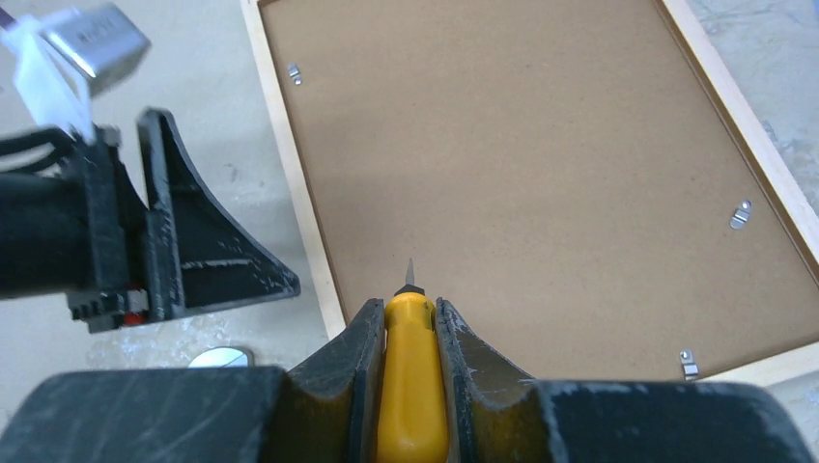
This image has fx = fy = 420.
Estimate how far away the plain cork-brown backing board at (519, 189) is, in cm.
30.7
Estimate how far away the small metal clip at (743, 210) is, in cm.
30.2
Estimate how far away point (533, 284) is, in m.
0.30
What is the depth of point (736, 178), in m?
0.29
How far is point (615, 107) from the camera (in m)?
0.31
